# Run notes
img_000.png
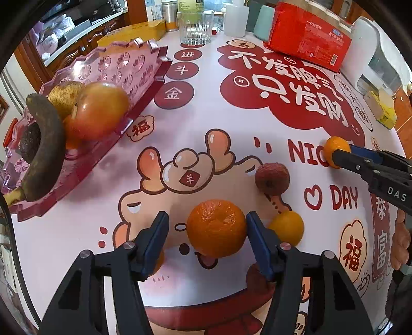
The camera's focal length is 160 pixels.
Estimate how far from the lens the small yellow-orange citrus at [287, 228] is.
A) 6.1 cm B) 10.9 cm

B

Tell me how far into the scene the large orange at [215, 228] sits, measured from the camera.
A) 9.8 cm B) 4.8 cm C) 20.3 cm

A

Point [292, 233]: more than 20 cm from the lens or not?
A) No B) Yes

A

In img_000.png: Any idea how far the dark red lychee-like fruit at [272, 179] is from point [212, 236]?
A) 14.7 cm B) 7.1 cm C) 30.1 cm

B

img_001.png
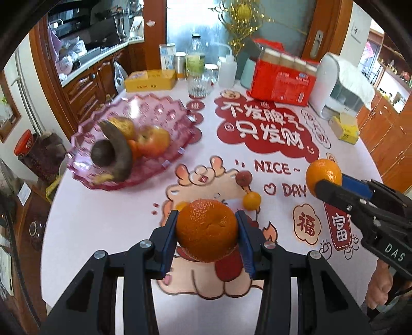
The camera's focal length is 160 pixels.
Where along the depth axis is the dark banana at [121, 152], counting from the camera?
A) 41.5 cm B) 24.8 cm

B

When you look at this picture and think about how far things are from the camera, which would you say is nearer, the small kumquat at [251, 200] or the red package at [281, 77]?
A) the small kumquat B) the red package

A

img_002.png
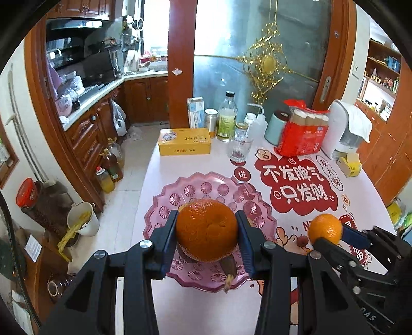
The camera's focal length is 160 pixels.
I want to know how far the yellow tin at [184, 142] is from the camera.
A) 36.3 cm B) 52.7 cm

B

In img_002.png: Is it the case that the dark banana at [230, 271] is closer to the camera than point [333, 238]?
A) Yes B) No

B

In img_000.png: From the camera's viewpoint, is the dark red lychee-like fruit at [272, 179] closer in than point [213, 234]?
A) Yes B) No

B

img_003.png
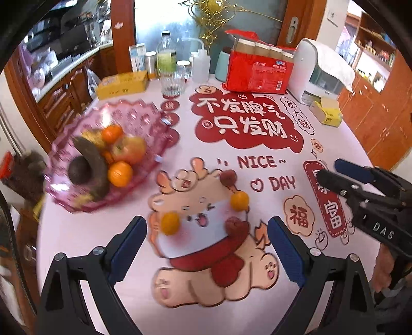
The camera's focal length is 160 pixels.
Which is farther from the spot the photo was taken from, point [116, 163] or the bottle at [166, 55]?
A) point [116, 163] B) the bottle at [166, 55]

B

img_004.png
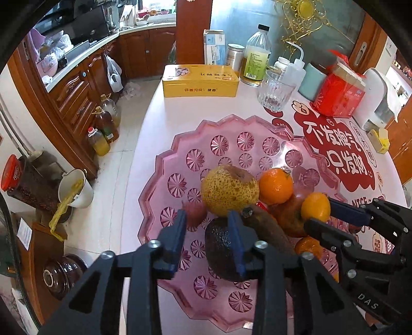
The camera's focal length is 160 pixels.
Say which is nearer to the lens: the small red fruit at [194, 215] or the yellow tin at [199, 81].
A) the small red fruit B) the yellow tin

A

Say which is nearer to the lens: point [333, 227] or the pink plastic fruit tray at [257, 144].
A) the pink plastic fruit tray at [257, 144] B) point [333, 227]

B

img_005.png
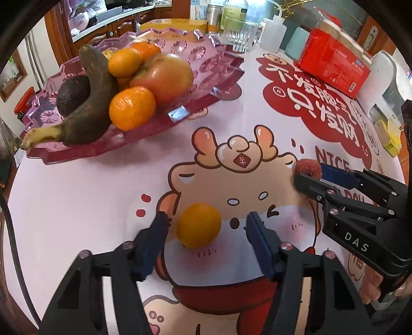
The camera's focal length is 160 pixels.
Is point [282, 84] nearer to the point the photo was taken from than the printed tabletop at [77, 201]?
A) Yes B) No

B

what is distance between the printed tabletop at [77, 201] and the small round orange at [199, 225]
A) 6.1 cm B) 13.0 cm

B

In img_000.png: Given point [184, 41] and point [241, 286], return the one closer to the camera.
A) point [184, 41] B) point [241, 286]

B

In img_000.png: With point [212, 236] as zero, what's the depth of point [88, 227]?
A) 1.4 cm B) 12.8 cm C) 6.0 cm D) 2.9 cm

D

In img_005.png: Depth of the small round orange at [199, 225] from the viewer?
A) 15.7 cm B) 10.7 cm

B

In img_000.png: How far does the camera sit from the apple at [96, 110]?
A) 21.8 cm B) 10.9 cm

B

